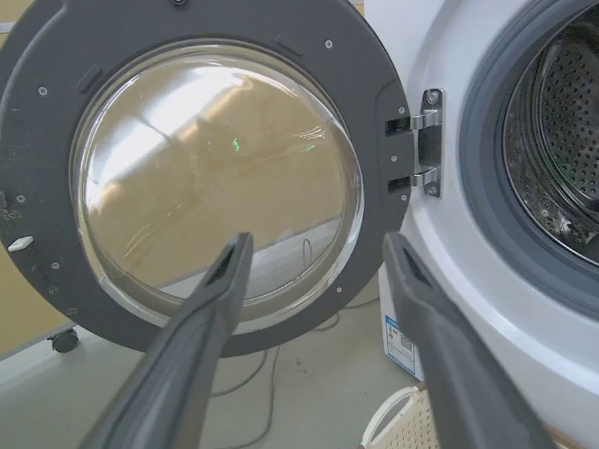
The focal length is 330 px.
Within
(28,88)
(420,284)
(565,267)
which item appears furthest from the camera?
(565,267)

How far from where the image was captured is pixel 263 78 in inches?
12.53

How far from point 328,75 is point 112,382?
0.838 m

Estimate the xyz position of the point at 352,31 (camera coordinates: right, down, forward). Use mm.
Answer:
(54, -196, 327)

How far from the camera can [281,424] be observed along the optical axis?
2.047 feet

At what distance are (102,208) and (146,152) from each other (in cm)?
7.4

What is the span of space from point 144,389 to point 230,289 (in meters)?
0.032

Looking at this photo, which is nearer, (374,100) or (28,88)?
(28,88)

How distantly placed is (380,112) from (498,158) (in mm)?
166

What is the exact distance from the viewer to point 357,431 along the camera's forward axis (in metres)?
0.584

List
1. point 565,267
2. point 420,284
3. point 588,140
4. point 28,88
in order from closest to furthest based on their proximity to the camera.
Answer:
1. point 420,284
2. point 28,88
3. point 565,267
4. point 588,140

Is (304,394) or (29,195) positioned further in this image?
(304,394)

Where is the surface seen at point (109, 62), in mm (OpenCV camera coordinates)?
(-169, -145, 293)

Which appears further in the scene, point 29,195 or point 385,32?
point 385,32

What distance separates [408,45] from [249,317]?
14.69 inches

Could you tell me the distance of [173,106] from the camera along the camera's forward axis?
1.021 ft

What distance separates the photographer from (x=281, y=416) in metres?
0.639

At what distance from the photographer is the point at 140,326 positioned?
1.297 feet

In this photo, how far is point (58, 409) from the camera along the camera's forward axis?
0.725m

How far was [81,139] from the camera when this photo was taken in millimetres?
311

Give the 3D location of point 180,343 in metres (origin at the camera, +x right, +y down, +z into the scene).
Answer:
(-0.026, 0.026, 0.071)

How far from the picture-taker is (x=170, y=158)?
0.324 m

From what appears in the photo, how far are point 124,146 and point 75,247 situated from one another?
0.123 m
